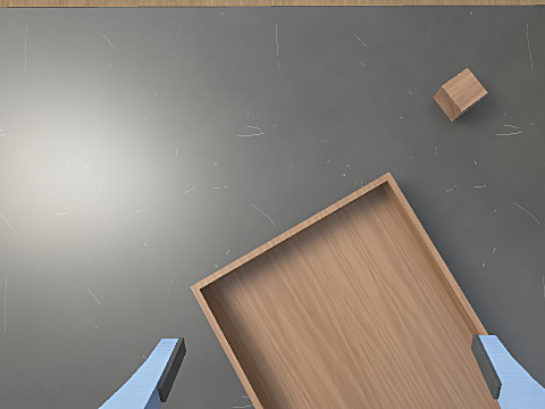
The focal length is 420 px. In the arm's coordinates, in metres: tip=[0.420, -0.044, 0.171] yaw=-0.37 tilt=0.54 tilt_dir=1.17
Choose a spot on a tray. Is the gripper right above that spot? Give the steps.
Tray: pixel (349, 314)
Going straight down, the gripper lands at: (323, 297)
Gap right in the picture ≈ 0.017 m
Gap up in the picture ≈ -0.011 m
Picture right, in the arm's axes = (cos(yaw), sin(yaw)) = (cos(-0.37), sin(-0.37)) = (0.932, -0.362)
Picture up, in the arm's axes = (-sin(yaw), cos(yaw)) = (0.362, 0.932)
Move = gap right · picture right + gap up · picture up = 0.017 · (0.932, -0.362) + (-0.011) · (0.362, 0.932) = (0.012, -0.016) m
Target = tip + move = (0.420, -0.044) + (0.012, -0.016) = (0.432, -0.060) m
Length of the move = √(0.012² + (-0.016)²) = 0.02000 m
Lined up (within 0.02 m)? 0.02000 ≥ 0.02, so no
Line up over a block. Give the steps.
Block: pixel (460, 94)
Going straight down, the gripper lands at: (323, 297)
Gap right in the picture ≈ 0.092 m
Gap up in the picture ≈ 0.131 m
Picture right, in the arm's axes = (cos(yaw), sin(yaw)) = (cos(-0.37), sin(-0.37)) = (0.932, -0.362)
Picture up, in the arm's axes = (-sin(yaw), cos(yaw)) = (0.362, 0.932)
Move = gap right · picture right + gap up · picture up = 0.092 · (0.932, -0.362) + 0.131 · (0.362, 0.932) = (0.133, 0.089) m
Target = tip + move = (0.420, -0.044) + (0.133, 0.089) = (0.553, 0.045) m
Length of the move = √(0.133² + 0.089²) = 0.160 m
Already lined up (within 0.02 m)? 0.160 ≥ 0.02, so no
